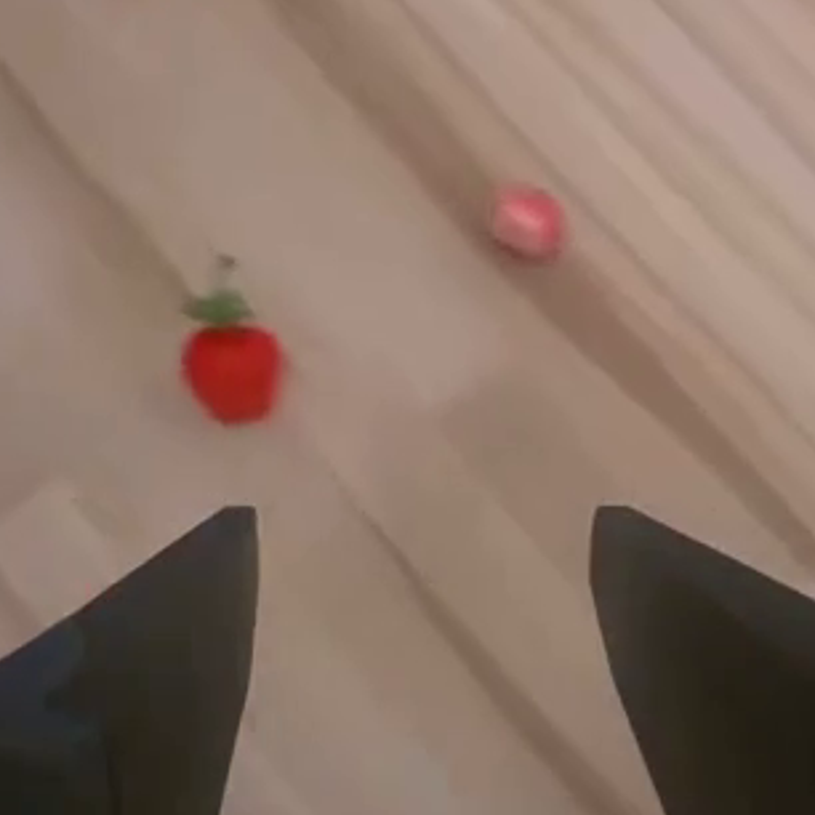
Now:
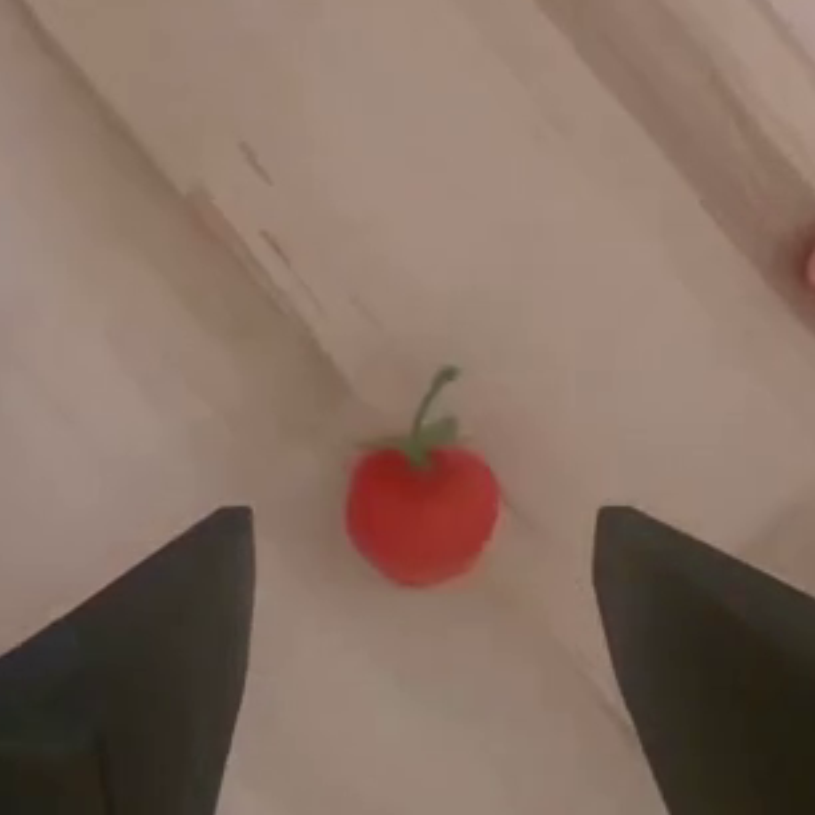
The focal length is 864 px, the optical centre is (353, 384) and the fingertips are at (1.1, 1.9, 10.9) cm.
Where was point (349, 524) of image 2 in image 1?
[190, 381]
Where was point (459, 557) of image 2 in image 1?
[253, 395]
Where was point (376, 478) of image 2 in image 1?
[203, 345]
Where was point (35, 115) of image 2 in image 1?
[14, 140]
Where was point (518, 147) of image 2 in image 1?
[302, 153]
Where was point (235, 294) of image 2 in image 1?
[125, 242]
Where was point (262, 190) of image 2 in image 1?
[145, 181]
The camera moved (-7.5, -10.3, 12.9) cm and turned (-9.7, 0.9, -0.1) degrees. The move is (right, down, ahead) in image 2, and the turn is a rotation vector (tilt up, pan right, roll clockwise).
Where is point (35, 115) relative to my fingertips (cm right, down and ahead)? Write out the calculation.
In image 1: (14, 140)
Lens distortion: small
Without the rotation = (14, 140) rotated by (9.7, -0.9, 0.1) degrees = (-24, -30)
Disparity in y = -30 - 115 = -145 px
Pixels from centre = -30 - 384 = -414 px
Depth = (focal length * move down - pixels from centre * move ahead) / disparity = (864 * (-10.3) - (-414) * 12.9) / (-145) = (-8899.2 - (-5340.6)) / (-145) = -3558.6 / (-145) = 24.5 cm
Right of the camera = (x - centre x) * depth / focal length = (35 - 353) * 24.5 / 864 = -9.0 cm
Down from the camera = (y - centre y) * depth / focal length = (115 - 384) * 24.5 / 864 = -7.6 cm
From the fingertips = (right, down, depth) - fingertips = (-9.0, -7.6, 24.5) - (1.1, 1.9, 10.9) = (-10.1, -9.5, 13.6) cm
Would the fingertips close on that exact spot? no
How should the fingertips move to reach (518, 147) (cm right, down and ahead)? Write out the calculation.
In image 1: (302, 153)
Lens distortion: small
Without the rotation = (302, 153) rotated by (9.7, -0.9, 0.1) degrees = (285, -13)
Disparity in x = 285 - 518 = -233 px
Pixels from centre = 285 - 353 = -68 px
Depth = (focal length * move right - pixels from centre * move ahead) / disparity = (864 * (-7.5) - (-68) * 12.9) / (-233) = (-6480 - (-877.2)) / (-233) = -5602.8 / (-233) = 24.0 cm
Right of the camera = (x - centre x) * depth / focal length = (518 - 353) * 24.0 / 864 = 4.6 cm
Down from the camera = (y - centre y) * depth / focal length = (147 - 384) * 24.0 / 864 = -6.6 cm
From the fingertips = (right, down, depth) - fingertips = (4.6, -6.6, 24.0) - (1.1, 1.9, 10.9) = (3.5, -8.5, 13.1) cm
Would the fingertips close on that exact spot? no
